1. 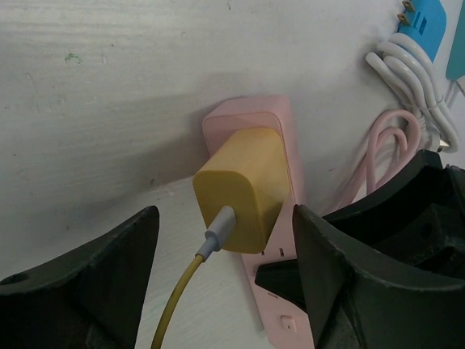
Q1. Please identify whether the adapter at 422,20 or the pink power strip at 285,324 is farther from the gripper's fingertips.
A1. the adapter

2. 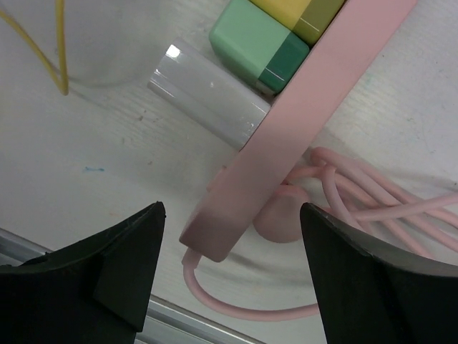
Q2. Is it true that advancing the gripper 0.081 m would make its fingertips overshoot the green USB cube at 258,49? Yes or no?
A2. yes

